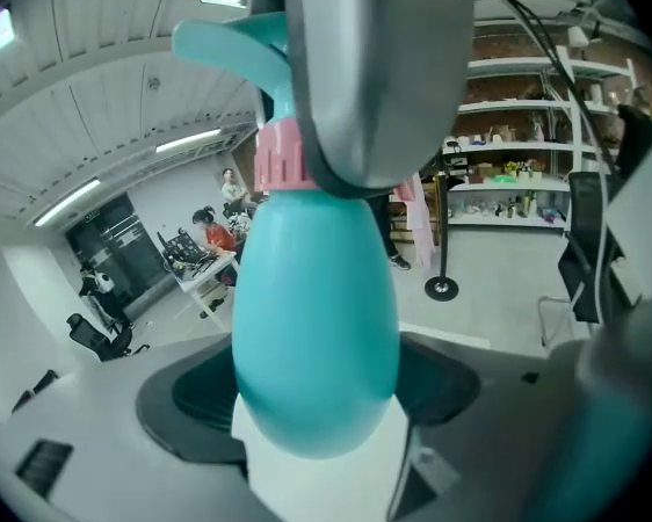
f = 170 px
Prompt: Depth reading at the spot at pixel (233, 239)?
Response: Roughly 6.7 feet.

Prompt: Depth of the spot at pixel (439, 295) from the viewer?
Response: Roughly 4.9 feet.

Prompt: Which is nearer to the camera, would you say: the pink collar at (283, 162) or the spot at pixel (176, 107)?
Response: The pink collar at (283, 162).

